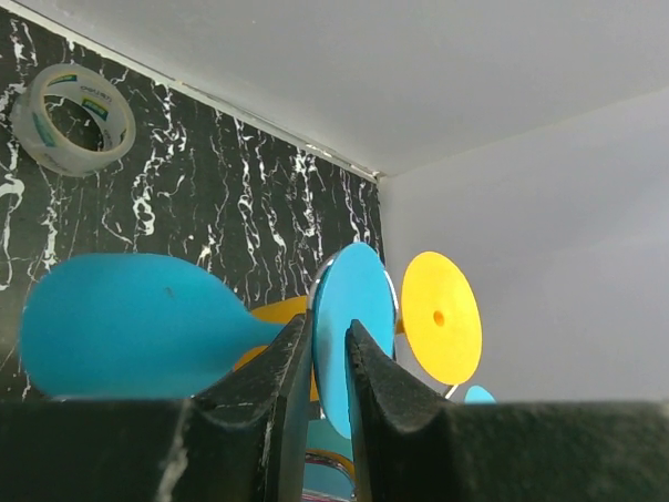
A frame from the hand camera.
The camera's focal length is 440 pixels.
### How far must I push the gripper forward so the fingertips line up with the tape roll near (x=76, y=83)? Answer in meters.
Around 0.323 meters.

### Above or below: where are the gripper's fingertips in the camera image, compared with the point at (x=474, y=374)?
Above.

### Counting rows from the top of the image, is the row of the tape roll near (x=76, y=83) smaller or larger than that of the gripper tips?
Smaller.

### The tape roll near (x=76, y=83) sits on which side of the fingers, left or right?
Left.

